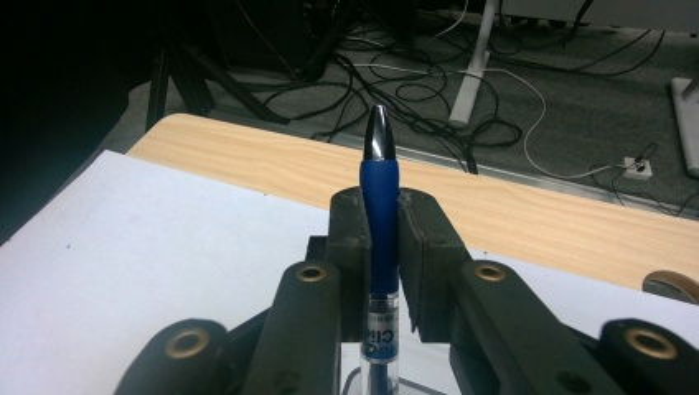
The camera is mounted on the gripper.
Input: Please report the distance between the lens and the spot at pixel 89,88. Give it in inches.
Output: 35.5 in from the camera.
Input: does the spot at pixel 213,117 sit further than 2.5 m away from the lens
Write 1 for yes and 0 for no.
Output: 0
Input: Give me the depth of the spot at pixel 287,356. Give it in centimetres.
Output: Maybe 5.1 cm.
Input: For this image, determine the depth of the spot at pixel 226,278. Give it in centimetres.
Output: It's about 28.2 cm away.
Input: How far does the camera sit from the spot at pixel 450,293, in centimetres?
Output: It's about 7.5 cm away.
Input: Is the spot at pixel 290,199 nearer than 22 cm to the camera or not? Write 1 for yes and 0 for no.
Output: 0
